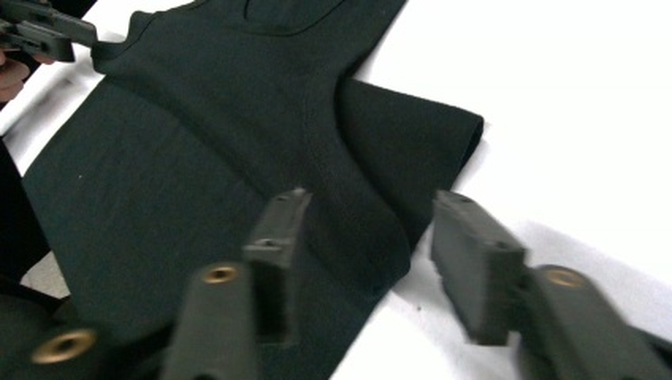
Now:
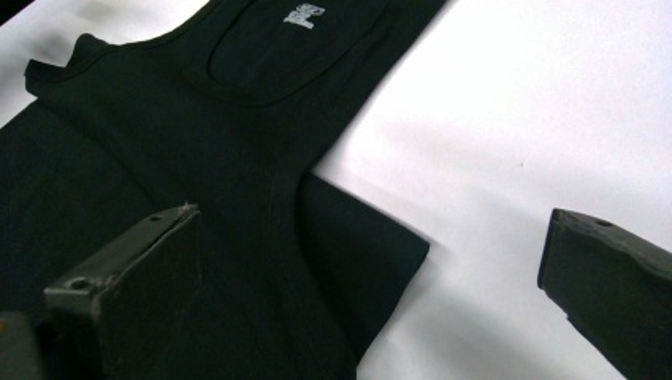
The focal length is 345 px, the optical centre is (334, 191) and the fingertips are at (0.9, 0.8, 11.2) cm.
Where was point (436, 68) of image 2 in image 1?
out of view
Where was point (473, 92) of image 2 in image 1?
out of view
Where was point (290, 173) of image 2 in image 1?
[328, 77]
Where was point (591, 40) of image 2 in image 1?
out of view
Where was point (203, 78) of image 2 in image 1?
[241, 21]
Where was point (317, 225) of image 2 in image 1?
[359, 122]
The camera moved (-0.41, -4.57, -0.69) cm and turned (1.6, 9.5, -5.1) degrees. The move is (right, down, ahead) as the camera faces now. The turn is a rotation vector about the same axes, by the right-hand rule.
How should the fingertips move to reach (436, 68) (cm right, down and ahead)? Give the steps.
Same point in image 1: out of view, so can't triangulate
Depth by eye ≈ 20.6 cm
Right of the camera = (x - centre x) × depth / focal length = (436 - 334) × 20.6 / 345 = 6.1 cm
Down from the camera = (y - centre y) × depth / focal length = (68 - 191) × 20.6 / 345 = -7.3 cm
From the fingertips = (right, down, depth) - fingertips = (6.1, -7.3, 20.6) - (0.9, 0.8, 11.2) = (5.2, -8.1, 9.4) cm
Between the fingers? no
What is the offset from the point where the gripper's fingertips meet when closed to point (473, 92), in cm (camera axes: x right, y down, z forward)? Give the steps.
Same point in image 1: out of view, so can't triangulate
Depth by eye ≈ 19.1 cm
Right of the camera = (x - centre x) × depth / focal length = (473 - 334) × 19.1 / 345 = 7.7 cm
Down from the camera = (y - centre y) × depth / focal length = (92 - 191) × 19.1 / 345 = -5.5 cm
From the fingertips = (right, down, depth) - fingertips = (7.7, -5.5, 19.1) - (0.9, 0.8, 11.2) = (6.8, -6.3, 7.9) cm
Between the fingers? no
